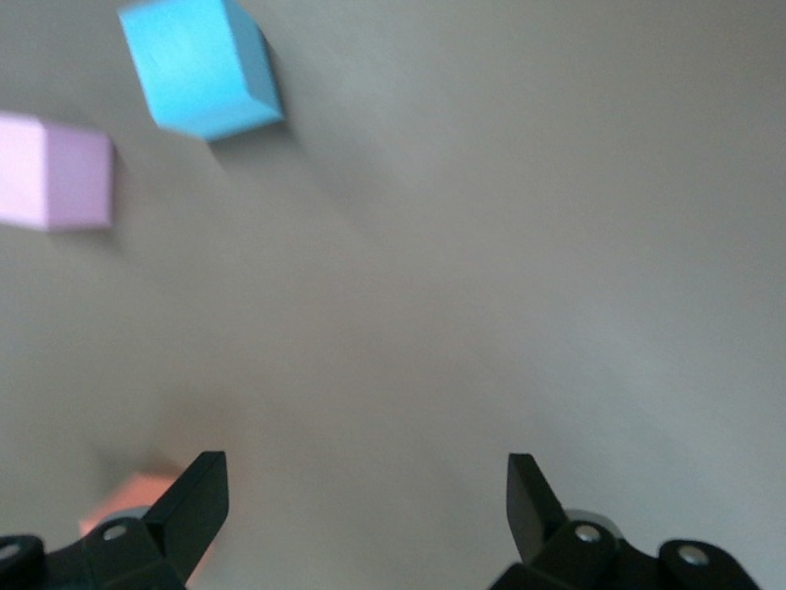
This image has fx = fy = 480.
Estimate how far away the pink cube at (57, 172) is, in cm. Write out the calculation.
Real span ≈ 6.6 cm
Endpoints: (57, 123), (57, 230)
Apparent span = 230 − 123 = 107 px
Distance = focal length × real span / apparent span = 480 × 6.6 / 107 = 29.6 cm
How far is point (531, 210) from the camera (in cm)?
32.1
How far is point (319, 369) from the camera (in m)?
0.358
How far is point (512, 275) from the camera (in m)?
0.330
